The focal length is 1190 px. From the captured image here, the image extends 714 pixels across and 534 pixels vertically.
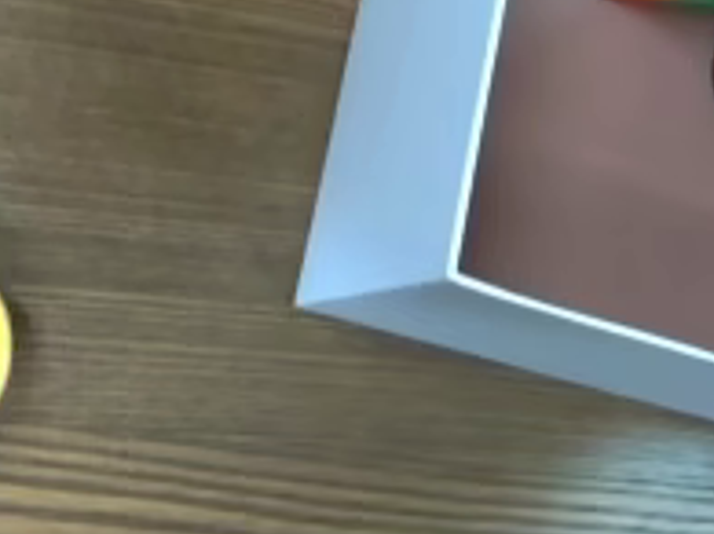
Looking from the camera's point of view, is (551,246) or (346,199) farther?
(551,246)

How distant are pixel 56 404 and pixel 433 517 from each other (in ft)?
0.368

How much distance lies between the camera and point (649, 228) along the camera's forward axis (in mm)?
381

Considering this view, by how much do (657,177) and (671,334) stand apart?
4.9 centimetres

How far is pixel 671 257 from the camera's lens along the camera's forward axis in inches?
15.09

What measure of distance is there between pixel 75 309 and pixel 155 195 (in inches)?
1.49

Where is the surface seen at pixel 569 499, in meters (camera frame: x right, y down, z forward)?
(0.061, 0.068, 0.362)

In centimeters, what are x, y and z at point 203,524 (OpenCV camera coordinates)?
(-4.2, 6.8, 31.7)

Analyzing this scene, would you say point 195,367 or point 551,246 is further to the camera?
point 551,246

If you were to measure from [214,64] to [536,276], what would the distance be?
0.116m

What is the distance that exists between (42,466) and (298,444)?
0.070 m

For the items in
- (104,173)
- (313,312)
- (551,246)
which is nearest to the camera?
(104,173)

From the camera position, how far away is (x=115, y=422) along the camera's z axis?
1.018 feet

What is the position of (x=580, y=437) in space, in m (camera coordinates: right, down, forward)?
(0.065, 0.050, 0.366)

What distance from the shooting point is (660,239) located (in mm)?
383

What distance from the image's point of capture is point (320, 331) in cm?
33.6

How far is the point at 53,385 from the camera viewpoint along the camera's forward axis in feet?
0.999

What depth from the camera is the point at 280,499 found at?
12.86 inches

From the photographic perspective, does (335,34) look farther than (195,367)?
Yes

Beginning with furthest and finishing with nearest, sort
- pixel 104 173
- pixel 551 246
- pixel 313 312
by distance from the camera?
pixel 551 246, pixel 313 312, pixel 104 173

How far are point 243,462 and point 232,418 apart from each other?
0.040 feet

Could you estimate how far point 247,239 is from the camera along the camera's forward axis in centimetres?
32.9

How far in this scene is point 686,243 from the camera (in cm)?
38.7
